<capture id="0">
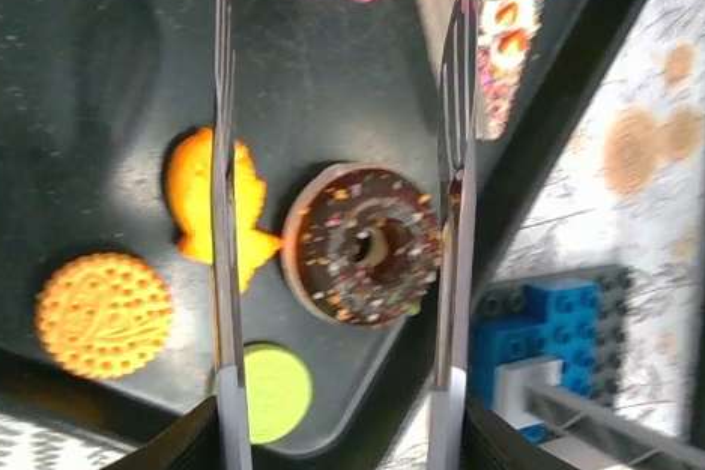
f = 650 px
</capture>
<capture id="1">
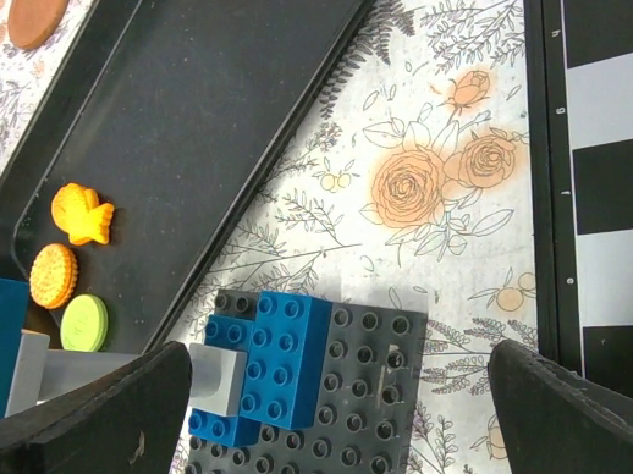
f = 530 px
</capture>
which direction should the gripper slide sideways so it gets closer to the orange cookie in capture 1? left
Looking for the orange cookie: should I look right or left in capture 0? left
